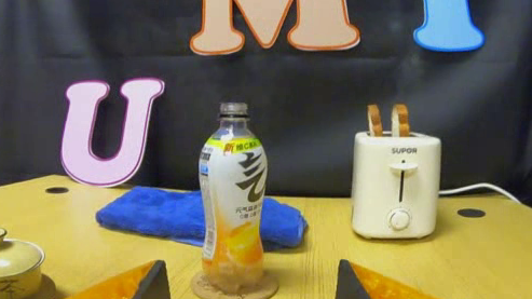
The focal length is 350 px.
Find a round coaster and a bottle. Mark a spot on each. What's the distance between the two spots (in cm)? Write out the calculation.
Round coaster: pixel (264, 288), depth ≈ 31.6 cm
Bottle: pixel (231, 157), depth ≈ 29.0 cm
Gap across the image ≈ 16.2 cm
Depth gap = 31.6 − 29.0 = 2.6 cm
Total distance = √(gap across the image² + depth gap²) = √(16.2² + 2.6²) = 16.4 cm
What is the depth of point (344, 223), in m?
0.53
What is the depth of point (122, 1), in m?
0.79
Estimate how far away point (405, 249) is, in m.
0.41
